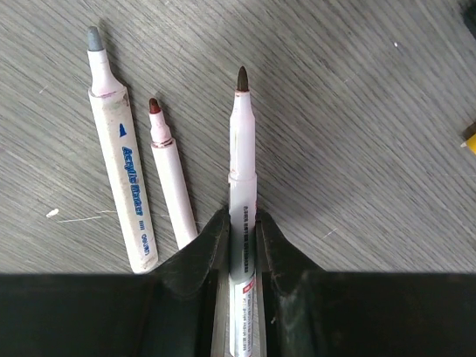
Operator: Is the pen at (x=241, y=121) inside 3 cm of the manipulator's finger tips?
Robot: No.
